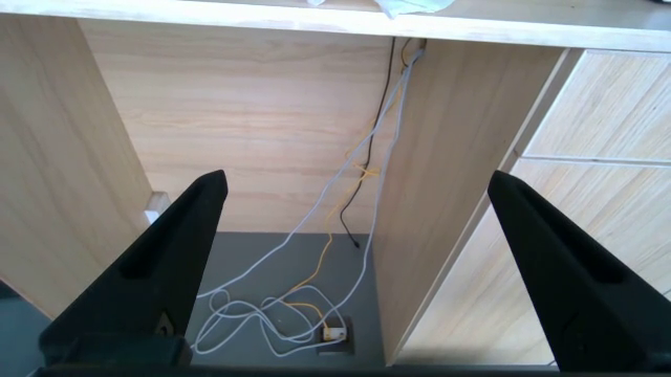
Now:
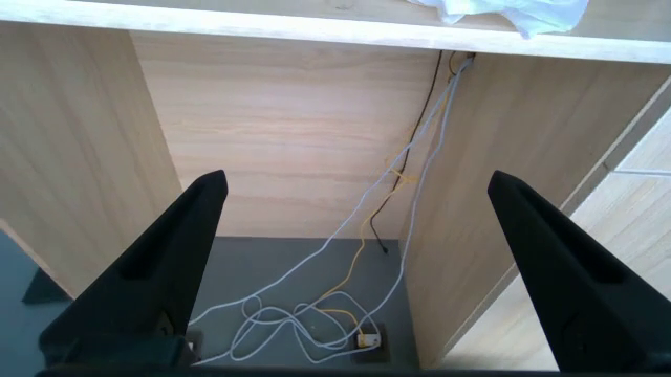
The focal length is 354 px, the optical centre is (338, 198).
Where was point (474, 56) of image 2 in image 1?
[425, 45]
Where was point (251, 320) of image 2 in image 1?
[217, 314]
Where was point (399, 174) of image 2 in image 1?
[363, 167]
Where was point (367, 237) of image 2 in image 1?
[335, 231]
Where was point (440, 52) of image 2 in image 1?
[393, 42]
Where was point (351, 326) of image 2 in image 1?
[317, 319]
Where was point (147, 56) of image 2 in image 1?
[100, 49]
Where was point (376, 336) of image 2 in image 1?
[342, 330]
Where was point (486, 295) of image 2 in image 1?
[431, 287]
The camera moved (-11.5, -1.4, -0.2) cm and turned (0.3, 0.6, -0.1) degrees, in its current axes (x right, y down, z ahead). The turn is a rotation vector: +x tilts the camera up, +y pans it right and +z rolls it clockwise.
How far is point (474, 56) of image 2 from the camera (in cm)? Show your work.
Same point in image 1: (425, 45)
Lens distortion: small
Corrected for the turn = (425, 45) rotated by (-0.3, -0.6, 0.1) degrees = (421, 48)
Disparity in x = 421 - 474 = -53 px
Pixels from centre = 421 - 338 = 83 px
Depth = (focal length · move right - pixels from centre · move ahead) / disparity = (354 · (-11.5) - 83 · (-0.2)) / (-53) = (-4071 - (-16.6)) / (-53) = -4054.4 / (-53) = 76.5 cm
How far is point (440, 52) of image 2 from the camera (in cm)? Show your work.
Same point in image 1: (393, 42)
Lens distortion: small
Corrected for the turn = (393, 42) rotated by (-0.3, -0.6, 0.1) degrees = (389, 45)
Disparity in x = 389 - 440 = -51 px
Pixels from centre = 389 - 338 = 51 px
Depth = (focal length · move right - pixels from centre · move ahead) / disparity = (354 · (-11.5) - 51 · (-0.2)) / (-51) = (-4071 - (-10.2)) / (-51) = -4060.8 / (-51) = 79.6 cm
